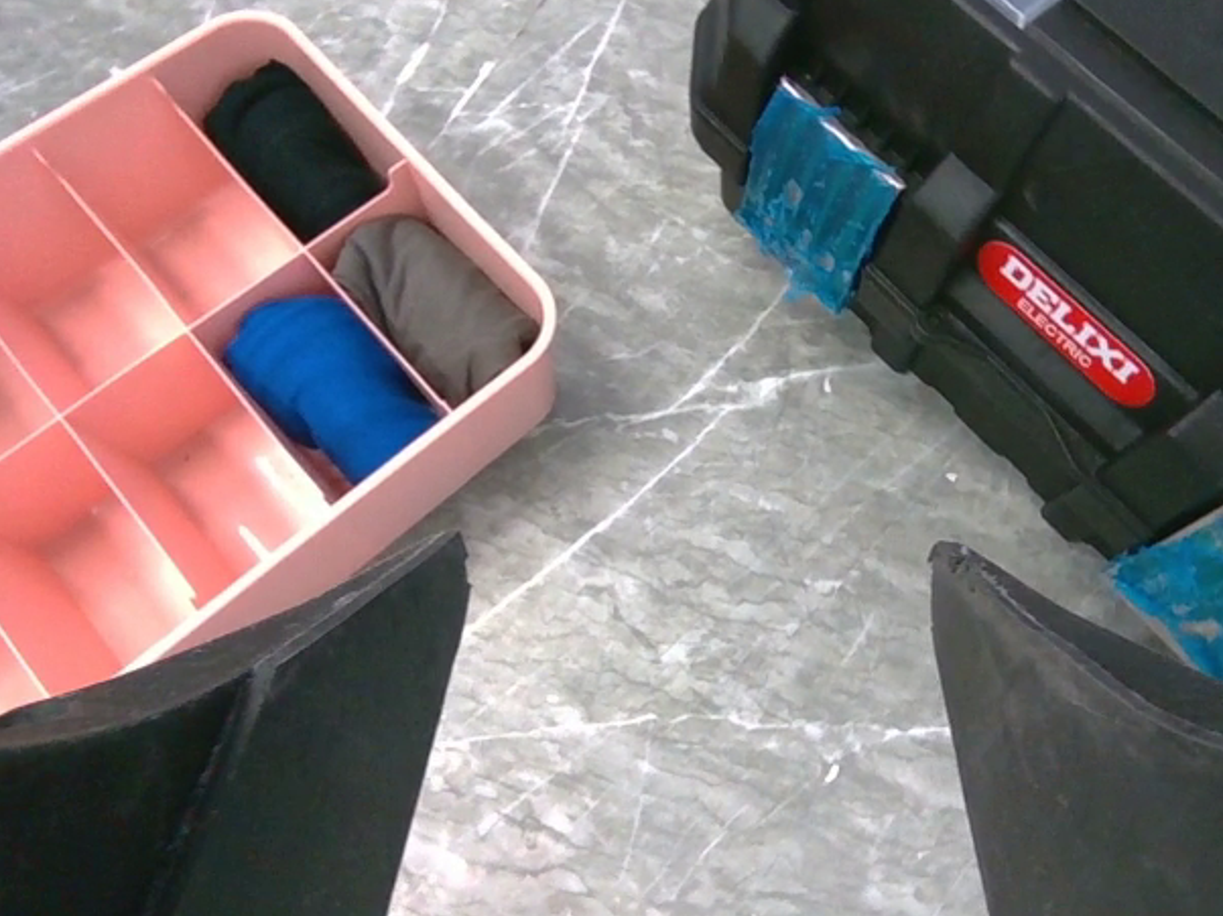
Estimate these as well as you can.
1. The black cloth at (271,126) wider than 11 cm? Answer yes or no.
no
2. Assuming the camera doesn't move, which way should the pink tray at (98,518) be pushed sideways so it sits in the horizontal centre of the image?
right
3. Which way in the image, up or down, should the robot move the pink tray at (98,518) to put it at the black cloth at (271,126)?
up
